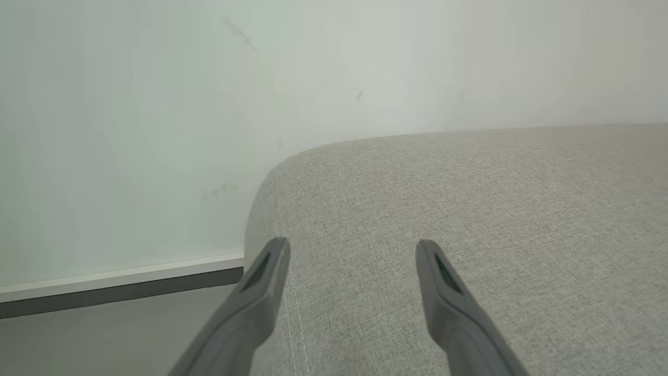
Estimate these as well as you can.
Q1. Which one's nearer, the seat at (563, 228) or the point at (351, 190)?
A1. The seat at (563, 228).

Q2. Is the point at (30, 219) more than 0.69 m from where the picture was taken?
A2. No.

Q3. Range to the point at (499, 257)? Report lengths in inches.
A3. 7.5 in.

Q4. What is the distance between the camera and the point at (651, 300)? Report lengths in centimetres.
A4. 15.6 cm.

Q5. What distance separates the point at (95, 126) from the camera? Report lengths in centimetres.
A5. 43.3 cm.

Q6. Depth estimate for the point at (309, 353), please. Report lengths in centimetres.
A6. 17.0 cm.

